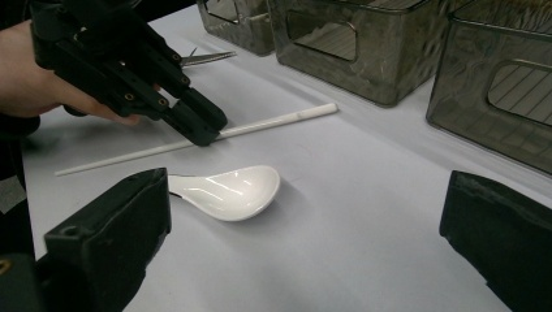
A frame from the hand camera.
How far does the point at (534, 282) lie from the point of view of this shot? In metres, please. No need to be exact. 0.06 m from the camera.
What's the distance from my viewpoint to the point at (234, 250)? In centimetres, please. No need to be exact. Somewhere near 17 cm.
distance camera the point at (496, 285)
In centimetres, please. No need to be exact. The point at (496, 285) sits about 7 cm away.
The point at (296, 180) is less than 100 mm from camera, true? No.
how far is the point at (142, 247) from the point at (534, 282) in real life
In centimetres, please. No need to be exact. Just about 9 cm.
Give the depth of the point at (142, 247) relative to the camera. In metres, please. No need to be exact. Its depth is about 0.07 m.
